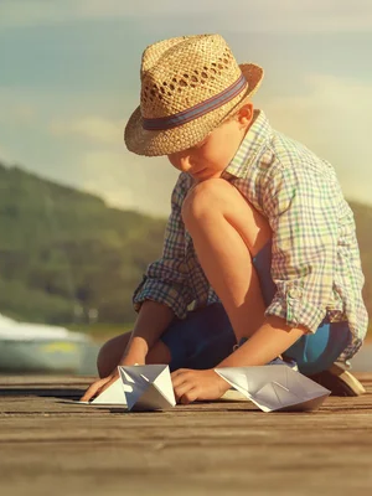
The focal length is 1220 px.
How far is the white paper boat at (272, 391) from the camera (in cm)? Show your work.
Opposite edges: (214, 370), (330, 393)
Physical size ≈ 26.4 cm
Size in pixels = √((330 - 214)² + (393 - 370)²) = 118 px
Depth = focal length · physical size / size in pixels = 1220 · 26.4 / 118 = 272.9 cm
